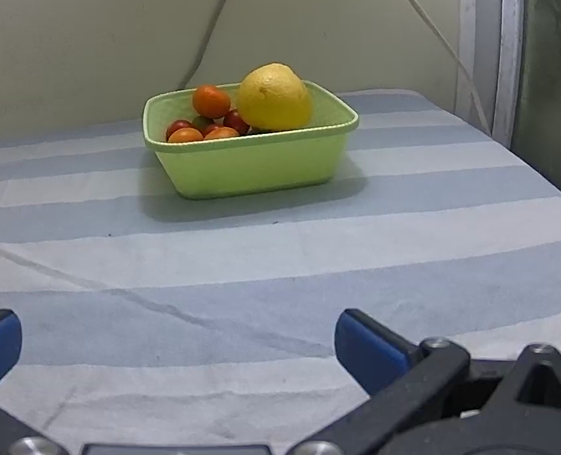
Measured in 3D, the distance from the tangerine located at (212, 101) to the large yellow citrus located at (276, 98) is 3.9 inches.
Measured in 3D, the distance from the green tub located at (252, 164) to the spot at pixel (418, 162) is 6.5 inches.
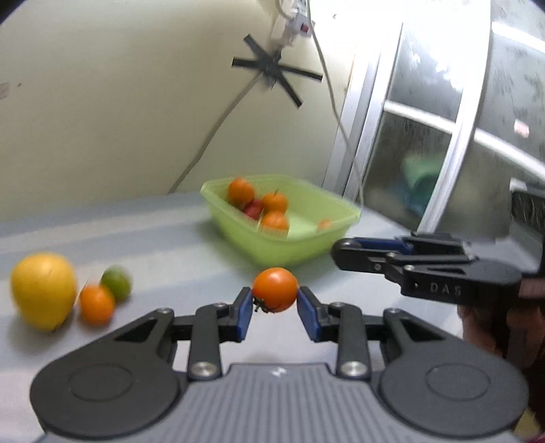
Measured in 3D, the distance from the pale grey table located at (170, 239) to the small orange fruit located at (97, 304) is 5.8 inches.
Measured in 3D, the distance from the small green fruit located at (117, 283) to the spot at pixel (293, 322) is 5.9 inches.
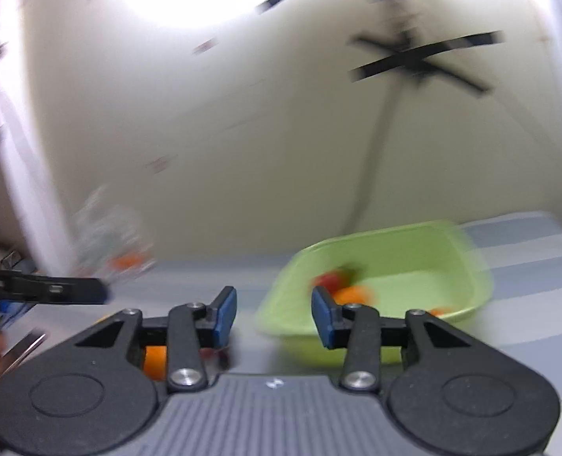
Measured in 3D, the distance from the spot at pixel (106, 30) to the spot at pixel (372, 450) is 31.3 inches.
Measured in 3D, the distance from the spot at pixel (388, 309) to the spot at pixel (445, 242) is 3.6 inches.
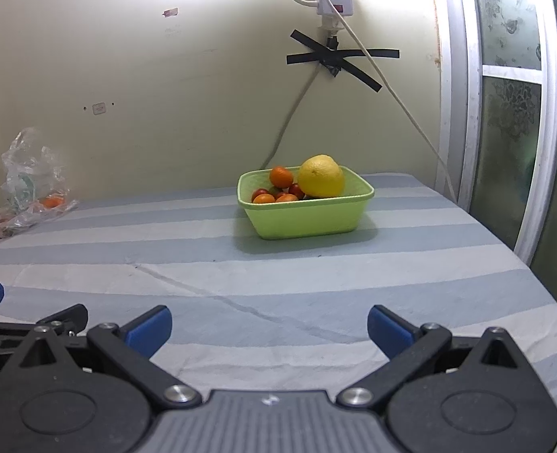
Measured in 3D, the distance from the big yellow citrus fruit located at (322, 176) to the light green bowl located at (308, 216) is 2.4 inches.
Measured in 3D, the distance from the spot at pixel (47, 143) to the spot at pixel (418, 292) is 31.7 inches.
